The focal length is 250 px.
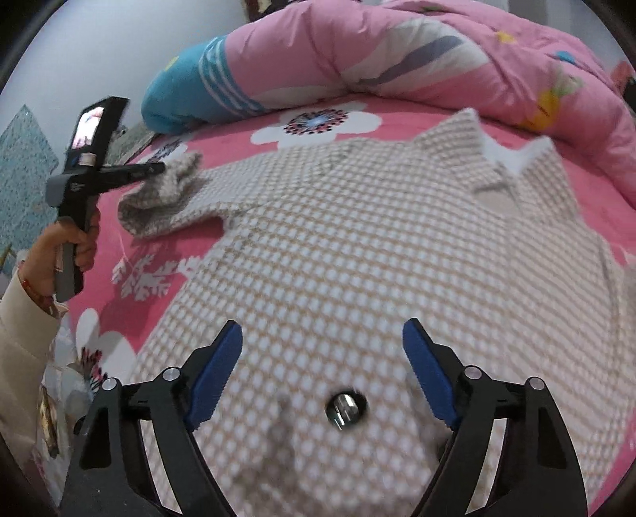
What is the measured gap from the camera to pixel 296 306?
0.594 feet

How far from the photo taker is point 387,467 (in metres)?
0.105

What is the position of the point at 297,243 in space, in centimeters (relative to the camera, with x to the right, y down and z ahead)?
(-2.5, -1.6, 21.7)

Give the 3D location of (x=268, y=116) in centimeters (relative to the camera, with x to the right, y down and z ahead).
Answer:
(-13.7, -34.6, 50.1)

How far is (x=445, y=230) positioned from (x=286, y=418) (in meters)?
0.210

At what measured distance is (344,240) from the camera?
0.213 meters

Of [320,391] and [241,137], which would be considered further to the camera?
[241,137]

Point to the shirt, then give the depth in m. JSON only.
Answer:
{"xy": [358, 247], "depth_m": 0.208}

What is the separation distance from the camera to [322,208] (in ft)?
0.788

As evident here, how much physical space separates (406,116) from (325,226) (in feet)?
1.103

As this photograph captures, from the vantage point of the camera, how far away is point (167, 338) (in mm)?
176

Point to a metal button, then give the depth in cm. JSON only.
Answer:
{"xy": [345, 406], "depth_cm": 13.2}

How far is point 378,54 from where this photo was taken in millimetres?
336

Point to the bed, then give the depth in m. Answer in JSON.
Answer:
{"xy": [167, 247], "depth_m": 0.290}

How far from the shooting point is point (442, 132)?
271 millimetres

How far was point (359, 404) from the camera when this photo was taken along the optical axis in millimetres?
133

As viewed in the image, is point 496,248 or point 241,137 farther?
point 241,137

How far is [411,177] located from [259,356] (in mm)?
247

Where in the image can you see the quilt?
(398, 52)

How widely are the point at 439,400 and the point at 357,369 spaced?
0.268 ft

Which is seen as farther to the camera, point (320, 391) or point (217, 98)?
point (217, 98)
